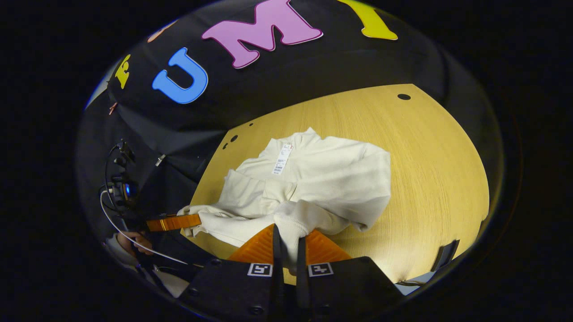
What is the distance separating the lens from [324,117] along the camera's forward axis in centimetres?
50.0

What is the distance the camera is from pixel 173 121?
1.702 ft

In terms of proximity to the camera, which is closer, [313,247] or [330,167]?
[313,247]

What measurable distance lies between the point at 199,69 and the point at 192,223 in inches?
23.59

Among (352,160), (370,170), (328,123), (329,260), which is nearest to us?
(329,260)

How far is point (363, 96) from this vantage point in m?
0.476

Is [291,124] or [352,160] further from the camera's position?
[291,124]

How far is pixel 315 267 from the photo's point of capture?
62 millimetres

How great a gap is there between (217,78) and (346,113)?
0.522 m

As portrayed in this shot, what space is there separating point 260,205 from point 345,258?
30.8 centimetres

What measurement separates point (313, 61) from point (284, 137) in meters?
0.367

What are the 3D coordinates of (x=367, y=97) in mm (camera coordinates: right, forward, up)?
(330, 462, 312)

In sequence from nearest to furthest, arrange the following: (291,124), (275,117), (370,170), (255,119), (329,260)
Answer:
1. (329,260)
2. (370,170)
3. (291,124)
4. (275,117)
5. (255,119)

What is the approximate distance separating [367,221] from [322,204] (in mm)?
103

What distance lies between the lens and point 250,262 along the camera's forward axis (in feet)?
0.217

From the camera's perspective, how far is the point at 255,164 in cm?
49.9

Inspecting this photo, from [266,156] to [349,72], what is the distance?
52.2 centimetres

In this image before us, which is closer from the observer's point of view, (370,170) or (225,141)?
(370,170)

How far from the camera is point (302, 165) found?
1.304ft

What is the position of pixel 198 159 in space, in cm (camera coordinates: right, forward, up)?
(-61.4, 86.7, 3.9)

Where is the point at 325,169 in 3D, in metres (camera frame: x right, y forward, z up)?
(0.093, 0.344, -0.015)

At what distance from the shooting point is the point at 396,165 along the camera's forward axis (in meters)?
0.261

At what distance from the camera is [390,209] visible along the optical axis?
0.213 m
